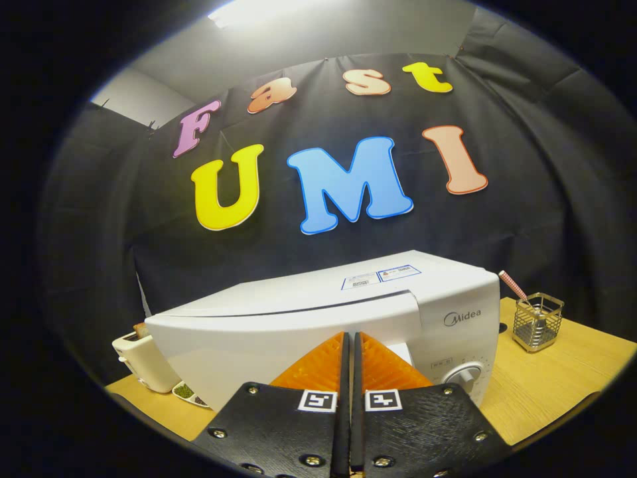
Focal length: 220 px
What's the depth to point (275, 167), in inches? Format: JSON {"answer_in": 26.6}
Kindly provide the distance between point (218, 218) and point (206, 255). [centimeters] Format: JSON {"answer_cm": 15.6}
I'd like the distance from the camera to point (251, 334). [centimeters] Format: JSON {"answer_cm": 15.2}
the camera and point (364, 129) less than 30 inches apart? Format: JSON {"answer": true}
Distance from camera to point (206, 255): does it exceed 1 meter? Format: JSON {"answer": false}
